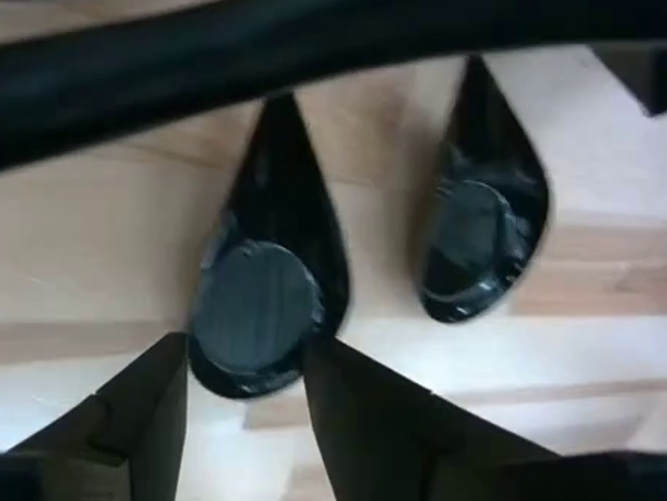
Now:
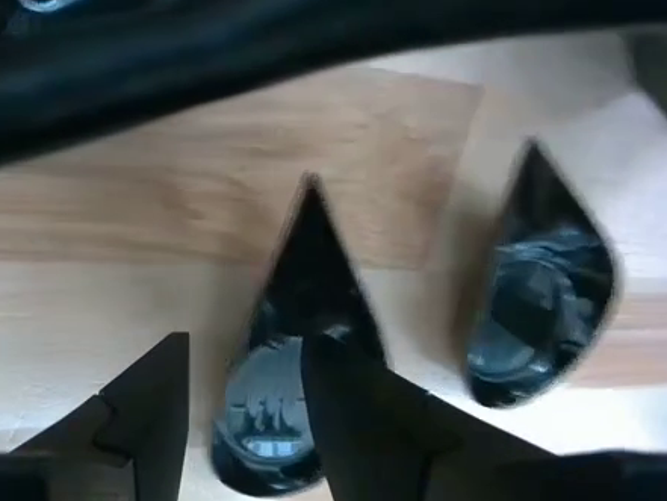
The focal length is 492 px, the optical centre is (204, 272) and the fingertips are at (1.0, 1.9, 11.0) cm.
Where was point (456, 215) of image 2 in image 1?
[409, 136]
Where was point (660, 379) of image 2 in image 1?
[588, 310]
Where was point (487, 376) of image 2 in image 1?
[438, 294]
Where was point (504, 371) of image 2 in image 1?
[453, 290]
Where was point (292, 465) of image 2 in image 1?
[262, 363]
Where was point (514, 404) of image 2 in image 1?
[462, 321]
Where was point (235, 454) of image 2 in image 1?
[208, 357]
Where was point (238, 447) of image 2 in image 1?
[211, 350]
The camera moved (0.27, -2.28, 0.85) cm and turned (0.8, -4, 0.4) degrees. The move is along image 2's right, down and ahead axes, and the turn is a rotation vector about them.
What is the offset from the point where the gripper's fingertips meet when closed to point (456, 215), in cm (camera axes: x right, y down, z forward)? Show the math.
Match in image 1: (409, 136)
Lens distortion: small
Corrected for the turn = (409, 136) rotated by (-0.8, 4, -0.4) degrees = (449, 138)
Parallax in y = 138 - 215 = -77 px
Pixels from centre = 138 - 272 = -134 px
Depth = (focal length * move down - pixels from centre * move ahead) / parallax = (492 * (-2.28) - (-134) * 0.85) / (-77) = (-1121.76 - (-113.9)) / (-77) = -1007.86 / (-77) = 13.1 cm
Right of the camera = (x - centre x) * depth / focal length = (456 - 204) * 13.1 / 492 = 6.7 cm
Down from the camera = (y - centre y) * depth / focal length = (215 - 272) * 13.1 / 492 = -1.5 cm
From the fingertips = (right, down, depth) - fingertips = (6.7, -1.5, 13.1) - (1.0, 1.9, 11.0) = (5.7, -3.4, 2.1) cm
If I closed now, would that point be between the fingertips? no
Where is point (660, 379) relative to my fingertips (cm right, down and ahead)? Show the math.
Match in image 1: (588, 310)
Lens distortion: small
Corrected for the turn = (588, 310) rotated by (-0.8, 4, -0.4) degrees = (647, 316)
Parallax in y = 316 - 379 = -63 px
Pixels from centre = 316 - 272 = 44 px
Depth = (focal length * move down - pixels from centre * move ahead) / parallax = (492 * (-2.28) - 44 * 0.85) / (-63) = (-1121.76 - 37.4) / (-63) = -1159.16 / (-63) = 18.4 cm
Right of the camera ~ 17.3 cm
Down from the camera ~ 4.0 cm
From the fingertips = (right, down, depth) - fingertips = (17.3, 4.0, 18.4) - (1.0, 1.9, 11.0) = (16.3, 2.1, 7.4) cm
If I closed now, would that point be between the fingertips? no
